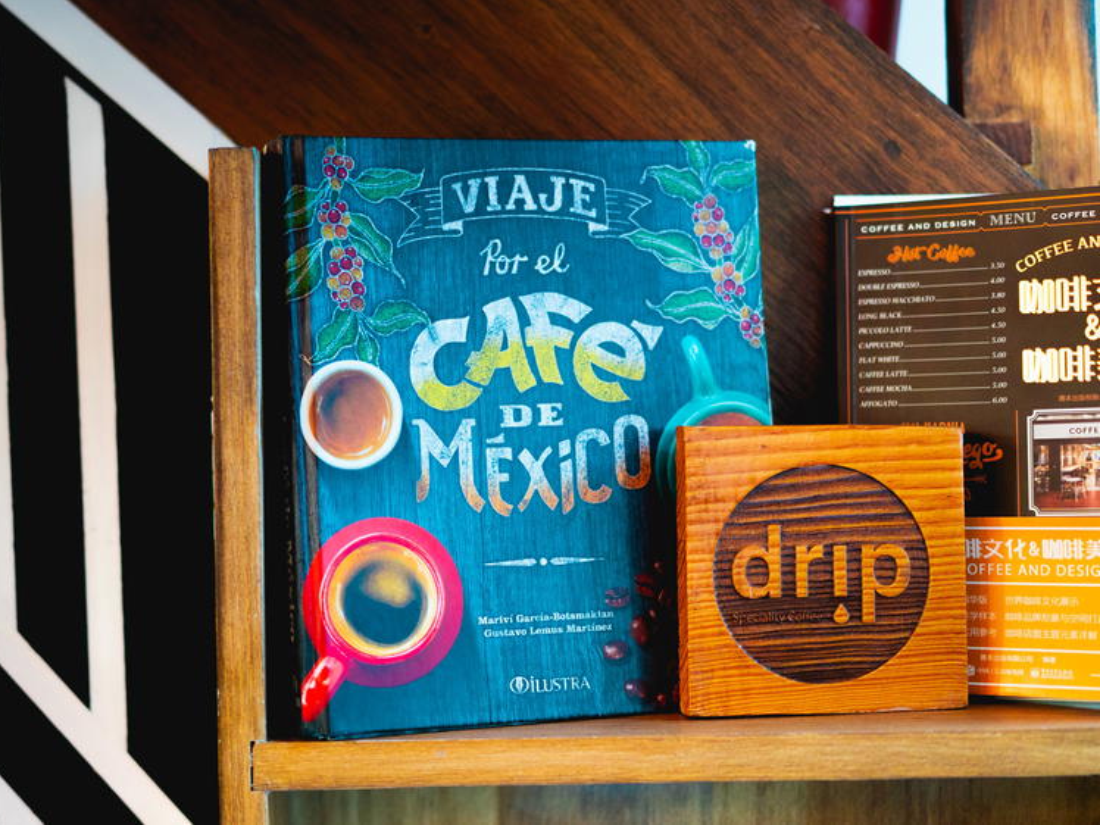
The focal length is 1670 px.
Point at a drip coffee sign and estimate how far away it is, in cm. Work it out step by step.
Pixel: (819, 568)
Edges: (816, 430), (822, 712)
Span in pixels = sqrt((822 - 816)**2 + (712 - 430)**2) = 282 px
Physical span ~ 13.6 cm
Depth = focal length * physical span / span in pixels = 1670 * 13.6 / 282 = 80.5 cm
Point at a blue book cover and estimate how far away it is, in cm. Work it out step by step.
Pixel: (499, 415)
Edges: (428, 728), (565, 141)
Span in pixels = sqrt((565 - 428)**2 + (728 - 141)**2) = 603 px
Physical span ~ 29.7 cm
Depth = focal length * physical span / span in pixels = 1670 * 29.7 / 603 = 82.3 cm
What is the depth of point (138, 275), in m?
1.091
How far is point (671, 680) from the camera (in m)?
0.819
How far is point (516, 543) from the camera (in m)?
0.815
